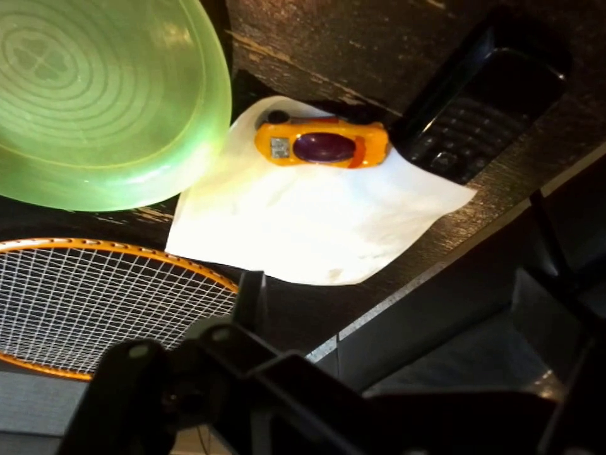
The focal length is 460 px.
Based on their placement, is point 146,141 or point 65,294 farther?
point 65,294

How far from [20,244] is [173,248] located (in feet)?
0.348

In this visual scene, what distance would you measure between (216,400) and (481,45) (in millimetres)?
194

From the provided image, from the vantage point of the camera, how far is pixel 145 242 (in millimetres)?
355

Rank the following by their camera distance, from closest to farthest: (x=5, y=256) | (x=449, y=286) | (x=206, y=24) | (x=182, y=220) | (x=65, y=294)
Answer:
(x=206, y=24), (x=182, y=220), (x=5, y=256), (x=65, y=294), (x=449, y=286)

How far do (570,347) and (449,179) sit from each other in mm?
159

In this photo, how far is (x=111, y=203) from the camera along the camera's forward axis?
28.6 centimetres

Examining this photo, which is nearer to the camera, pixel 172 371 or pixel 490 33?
pixel 172 371

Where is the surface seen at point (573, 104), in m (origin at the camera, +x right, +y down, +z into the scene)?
(0.146, -0.066, 0.250)

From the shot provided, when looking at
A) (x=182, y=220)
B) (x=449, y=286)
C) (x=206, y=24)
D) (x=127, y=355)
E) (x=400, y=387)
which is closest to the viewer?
(x=127, y=355)

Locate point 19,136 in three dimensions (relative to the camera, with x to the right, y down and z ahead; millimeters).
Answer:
(-164, -52, 268)

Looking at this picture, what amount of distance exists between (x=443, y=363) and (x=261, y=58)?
65.9 centimetres

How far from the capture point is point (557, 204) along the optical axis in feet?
2.138

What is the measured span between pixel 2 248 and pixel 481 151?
0.331 meters

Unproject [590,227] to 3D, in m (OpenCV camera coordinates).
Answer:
(0.375, 0.000, 0.603)

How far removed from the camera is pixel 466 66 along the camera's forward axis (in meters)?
0.223

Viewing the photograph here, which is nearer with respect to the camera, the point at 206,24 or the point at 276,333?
the point at 206,24

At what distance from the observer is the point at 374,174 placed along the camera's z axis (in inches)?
10.73

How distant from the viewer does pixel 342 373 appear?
3.297 feet

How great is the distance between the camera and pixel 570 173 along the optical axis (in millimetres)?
650

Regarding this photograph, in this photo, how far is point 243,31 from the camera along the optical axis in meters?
0.221

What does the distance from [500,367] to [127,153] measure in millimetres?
597

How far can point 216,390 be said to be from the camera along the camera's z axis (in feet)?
0.376
